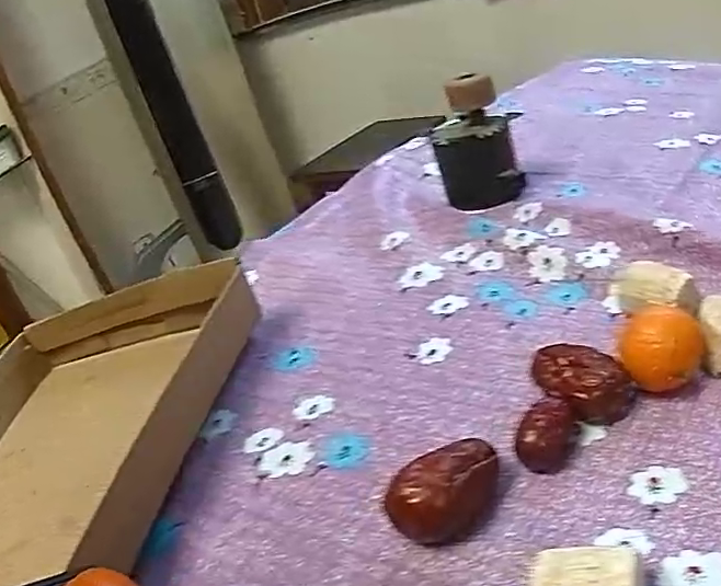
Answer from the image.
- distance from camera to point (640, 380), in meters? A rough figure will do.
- 0.25 meters
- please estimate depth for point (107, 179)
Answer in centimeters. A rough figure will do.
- 218 centimeters
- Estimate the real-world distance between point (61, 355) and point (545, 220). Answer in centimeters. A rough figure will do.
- 35 centimeters
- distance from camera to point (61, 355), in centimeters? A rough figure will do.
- 47 centimeters
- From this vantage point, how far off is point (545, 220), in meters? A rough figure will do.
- 0.42 meters
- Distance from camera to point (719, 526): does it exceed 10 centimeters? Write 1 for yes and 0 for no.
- 1
